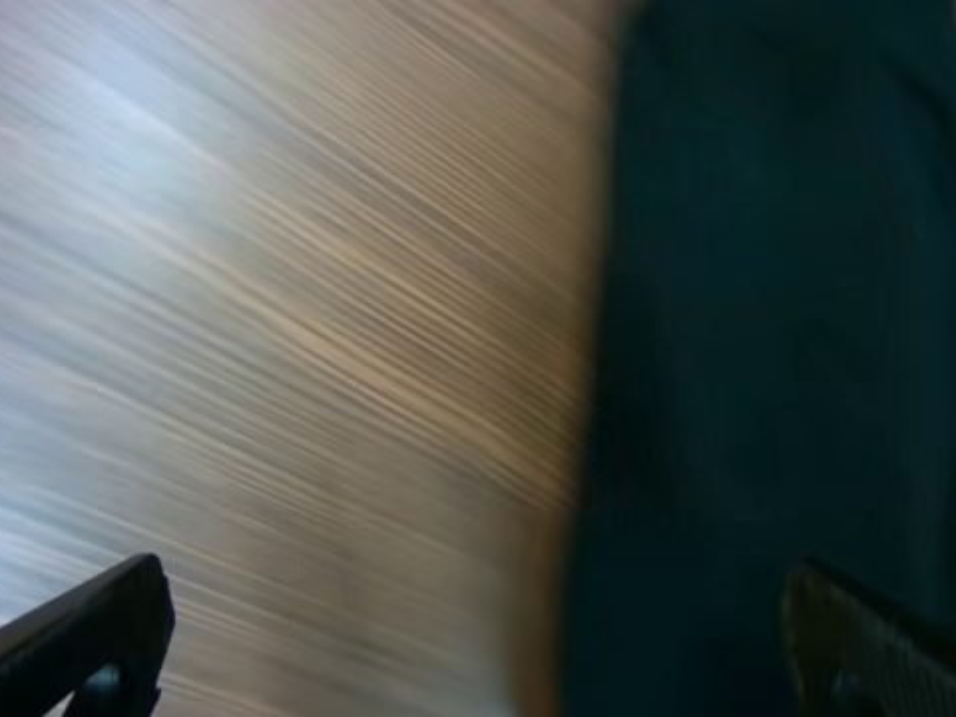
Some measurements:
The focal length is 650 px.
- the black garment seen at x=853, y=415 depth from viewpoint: 22.9 centimetres.
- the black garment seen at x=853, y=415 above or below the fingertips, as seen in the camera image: Above.
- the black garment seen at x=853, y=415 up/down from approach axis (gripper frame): Down 4.6 centimetres.
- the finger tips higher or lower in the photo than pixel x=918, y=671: Higher.
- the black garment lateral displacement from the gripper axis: Right 13.3 centimetres.
